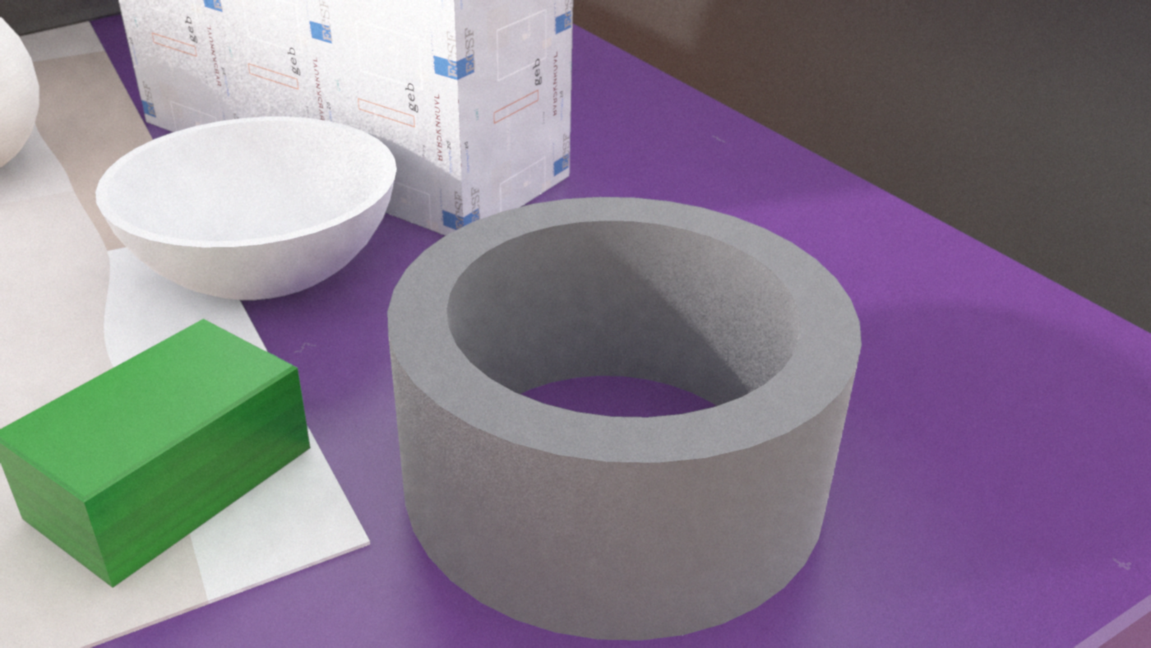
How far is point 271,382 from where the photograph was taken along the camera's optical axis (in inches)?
9.23

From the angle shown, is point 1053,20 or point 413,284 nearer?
point 413,284

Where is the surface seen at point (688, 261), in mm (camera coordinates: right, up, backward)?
(28, 15, -257)

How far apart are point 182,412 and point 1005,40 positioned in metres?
0.446

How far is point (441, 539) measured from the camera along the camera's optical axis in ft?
0.716

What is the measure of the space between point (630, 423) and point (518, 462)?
0.072 ft

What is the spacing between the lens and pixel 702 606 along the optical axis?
0.208 metres

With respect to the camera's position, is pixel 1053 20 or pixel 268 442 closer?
pixel 268 442

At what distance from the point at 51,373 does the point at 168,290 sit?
0.148ft

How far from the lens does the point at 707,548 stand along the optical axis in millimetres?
199

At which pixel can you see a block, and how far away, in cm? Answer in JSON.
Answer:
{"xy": [154, 447], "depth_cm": 21.5}

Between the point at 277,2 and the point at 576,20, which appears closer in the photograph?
the point at 277,2

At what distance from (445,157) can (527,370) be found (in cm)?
8.8

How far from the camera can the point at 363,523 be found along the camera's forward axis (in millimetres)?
236

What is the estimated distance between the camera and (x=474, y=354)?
0.252 meters

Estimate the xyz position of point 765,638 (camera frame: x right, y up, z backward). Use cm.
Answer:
(3.9, -6.4, -21.1)

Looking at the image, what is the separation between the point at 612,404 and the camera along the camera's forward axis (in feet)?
0.896

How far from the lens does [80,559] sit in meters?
0.220
